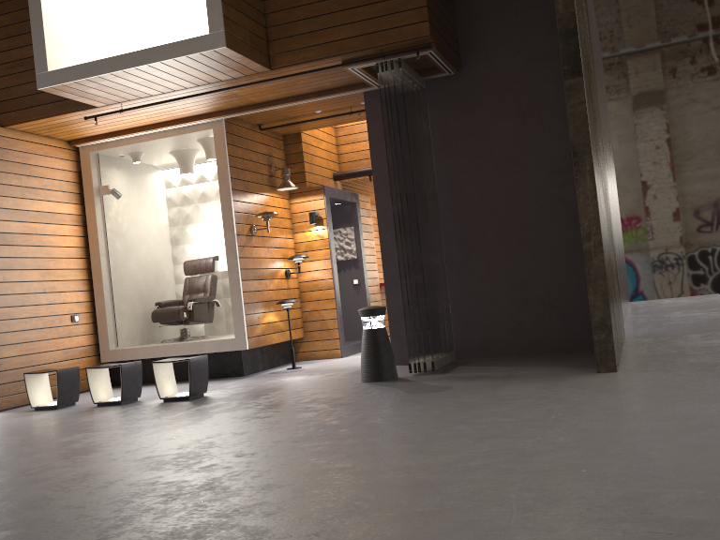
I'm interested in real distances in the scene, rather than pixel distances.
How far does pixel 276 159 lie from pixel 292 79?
2.58 m

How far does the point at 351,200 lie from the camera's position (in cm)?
1207

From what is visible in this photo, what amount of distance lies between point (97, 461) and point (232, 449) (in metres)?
0.82

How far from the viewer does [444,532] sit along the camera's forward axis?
9.01ft

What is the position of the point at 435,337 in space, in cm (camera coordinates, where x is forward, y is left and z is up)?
(797, -72, -64)

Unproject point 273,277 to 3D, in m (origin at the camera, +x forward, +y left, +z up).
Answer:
(10.45, 1.09, -0.09)

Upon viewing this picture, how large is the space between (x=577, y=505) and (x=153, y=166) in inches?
380

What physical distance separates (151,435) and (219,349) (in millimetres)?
3952

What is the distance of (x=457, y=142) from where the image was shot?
889 cm

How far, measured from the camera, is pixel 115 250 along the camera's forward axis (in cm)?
1049

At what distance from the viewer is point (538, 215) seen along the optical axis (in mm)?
8630

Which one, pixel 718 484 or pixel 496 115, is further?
pixel 496 115

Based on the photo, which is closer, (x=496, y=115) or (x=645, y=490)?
(x=645, y=490)

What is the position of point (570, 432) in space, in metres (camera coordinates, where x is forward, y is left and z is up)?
(4.24, -1.07, -0.83)

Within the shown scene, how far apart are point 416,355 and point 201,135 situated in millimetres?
4016

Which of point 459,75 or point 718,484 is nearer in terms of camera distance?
point 718,484

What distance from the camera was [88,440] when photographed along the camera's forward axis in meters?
5.82

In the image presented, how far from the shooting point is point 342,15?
7806 mm

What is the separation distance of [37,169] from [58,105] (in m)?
1.05

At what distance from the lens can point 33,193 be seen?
30.9ft

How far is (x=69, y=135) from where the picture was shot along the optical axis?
32.3ft

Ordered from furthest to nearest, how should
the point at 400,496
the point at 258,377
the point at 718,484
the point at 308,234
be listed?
1. the point at 308,234
2. the point at 258,377
3. the point at 400,496
4. the point at 718,484

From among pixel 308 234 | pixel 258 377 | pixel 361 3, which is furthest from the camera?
pixel 308 234
